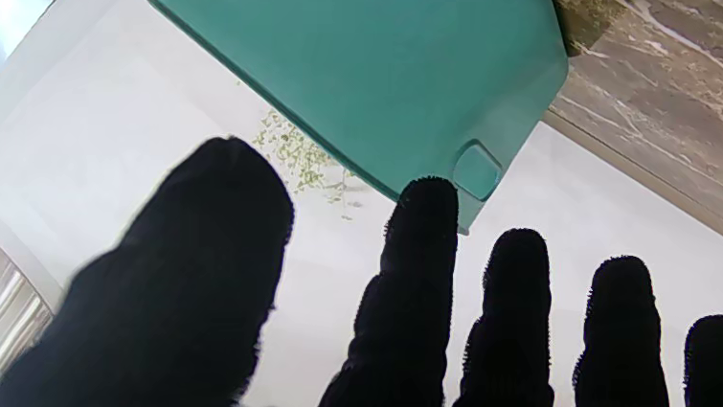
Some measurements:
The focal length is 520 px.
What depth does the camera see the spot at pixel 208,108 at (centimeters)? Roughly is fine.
84
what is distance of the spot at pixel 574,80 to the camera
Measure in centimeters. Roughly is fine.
39
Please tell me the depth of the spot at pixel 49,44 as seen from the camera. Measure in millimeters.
1057
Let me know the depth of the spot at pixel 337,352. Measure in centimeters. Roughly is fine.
67
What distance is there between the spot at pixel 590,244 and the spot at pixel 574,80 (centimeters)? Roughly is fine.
24
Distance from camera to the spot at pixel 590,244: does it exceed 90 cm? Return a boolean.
false
